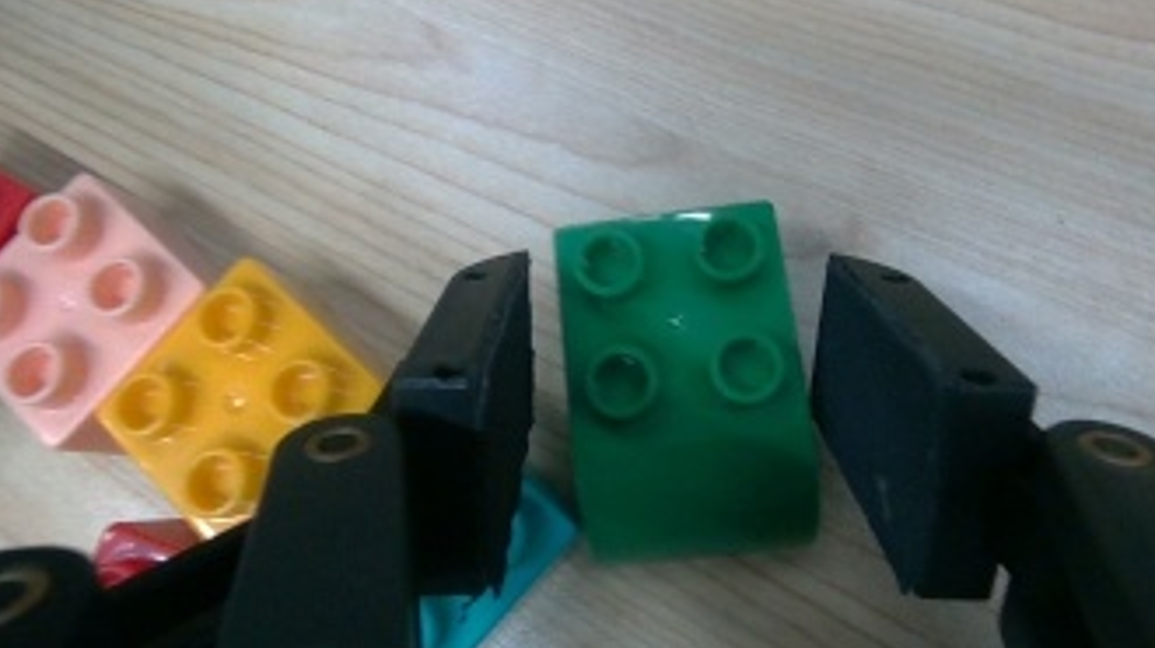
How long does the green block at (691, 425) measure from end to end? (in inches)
1.8 in
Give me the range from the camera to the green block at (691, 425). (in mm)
100 mm
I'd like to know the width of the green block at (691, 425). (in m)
0.027 m
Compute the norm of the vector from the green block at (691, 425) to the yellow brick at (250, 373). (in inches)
2.5 in
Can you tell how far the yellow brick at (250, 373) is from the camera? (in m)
0.109 m
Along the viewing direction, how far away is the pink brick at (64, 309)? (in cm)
11.4 cm
